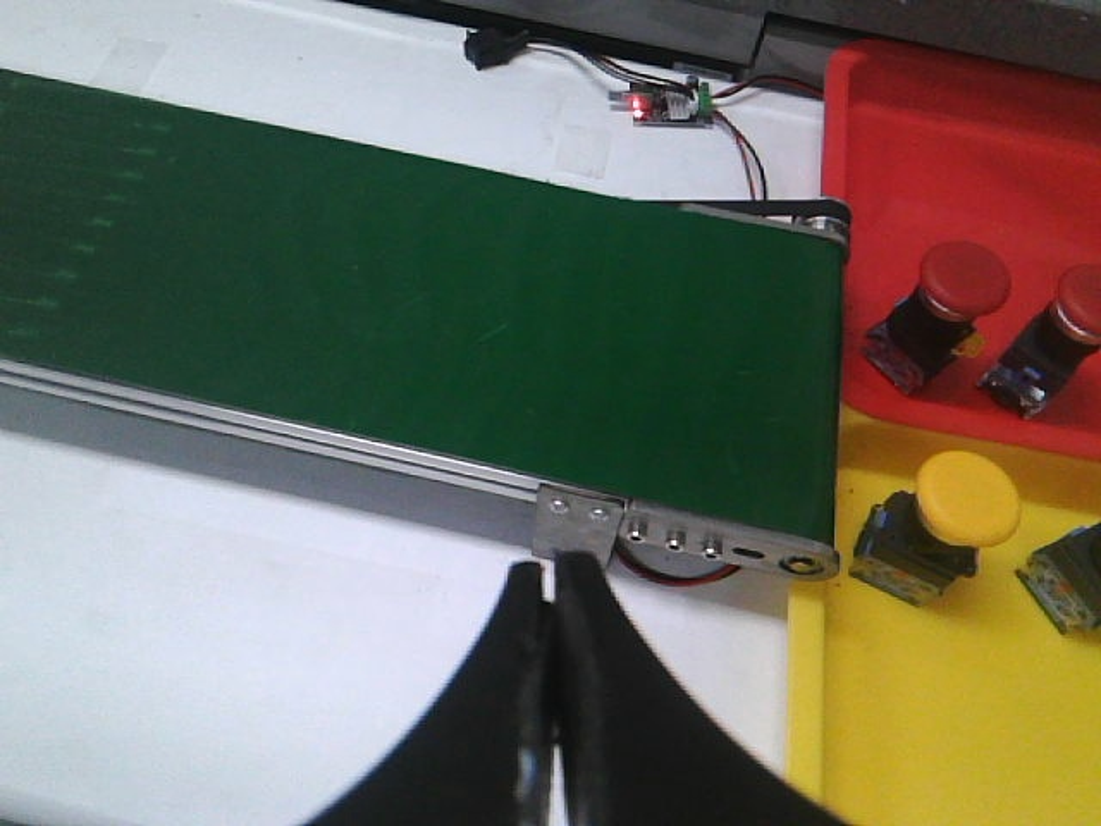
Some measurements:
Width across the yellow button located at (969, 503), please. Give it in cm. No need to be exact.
4 cm

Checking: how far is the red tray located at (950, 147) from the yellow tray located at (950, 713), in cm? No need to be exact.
33 cm

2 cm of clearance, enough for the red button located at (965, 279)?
no

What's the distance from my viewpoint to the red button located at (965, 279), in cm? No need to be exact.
36 cm

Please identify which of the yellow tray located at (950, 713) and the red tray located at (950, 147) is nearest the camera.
the yellow tray

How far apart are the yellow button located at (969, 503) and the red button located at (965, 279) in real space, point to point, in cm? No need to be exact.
10 cm

